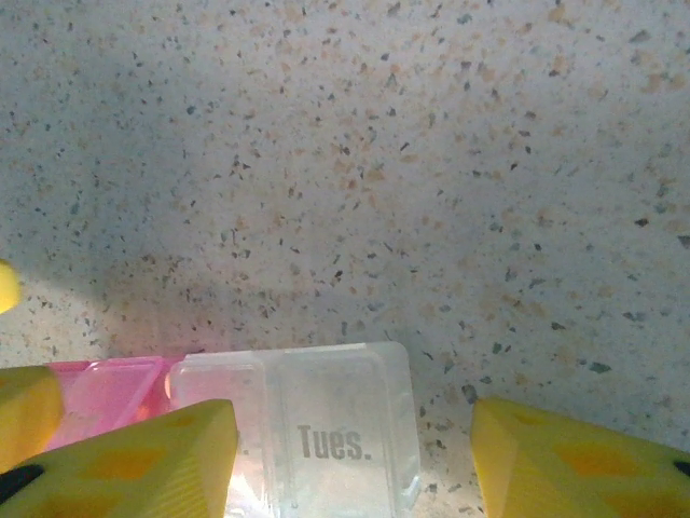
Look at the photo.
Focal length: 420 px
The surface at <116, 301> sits 0.147 metres from the camera.
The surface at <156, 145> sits 0.144 metres from the camera.
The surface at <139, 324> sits 0.143 metres from the camera.
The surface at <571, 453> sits 0.070 metres from the camera.
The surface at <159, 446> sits 0.070 metres from the camera.
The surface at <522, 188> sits 0.098 metres from the camera.
